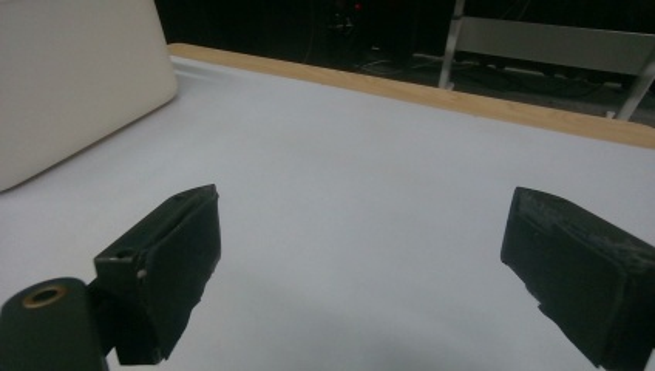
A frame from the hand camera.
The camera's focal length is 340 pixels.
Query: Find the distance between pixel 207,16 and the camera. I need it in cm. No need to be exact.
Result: 150
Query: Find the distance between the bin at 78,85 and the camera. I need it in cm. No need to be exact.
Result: 32
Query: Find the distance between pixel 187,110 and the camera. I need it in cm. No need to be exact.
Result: 42
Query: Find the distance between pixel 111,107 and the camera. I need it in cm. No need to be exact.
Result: 36
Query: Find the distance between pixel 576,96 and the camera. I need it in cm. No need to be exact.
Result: 170
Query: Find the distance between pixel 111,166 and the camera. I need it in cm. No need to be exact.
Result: 34
